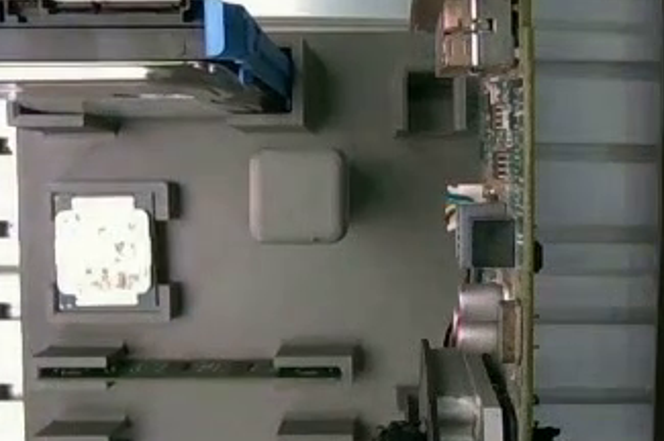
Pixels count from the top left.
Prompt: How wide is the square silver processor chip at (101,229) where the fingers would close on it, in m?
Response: 0.045 m

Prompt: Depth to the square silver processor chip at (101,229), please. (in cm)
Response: 36.6 cm

